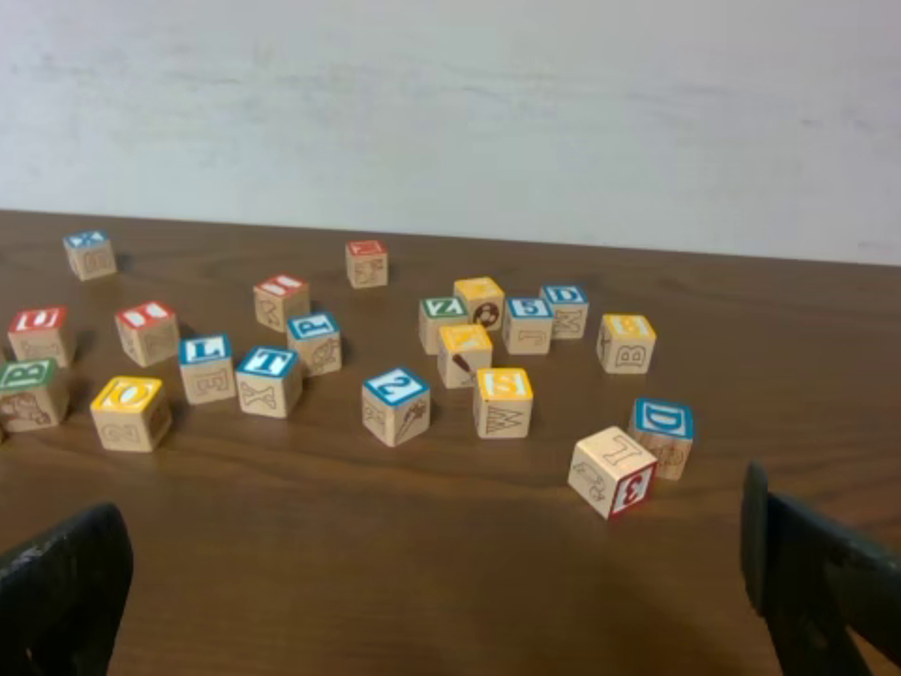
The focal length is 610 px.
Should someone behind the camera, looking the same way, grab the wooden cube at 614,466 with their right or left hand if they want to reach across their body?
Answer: left
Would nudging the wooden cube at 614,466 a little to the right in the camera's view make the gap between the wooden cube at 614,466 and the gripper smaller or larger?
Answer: larger
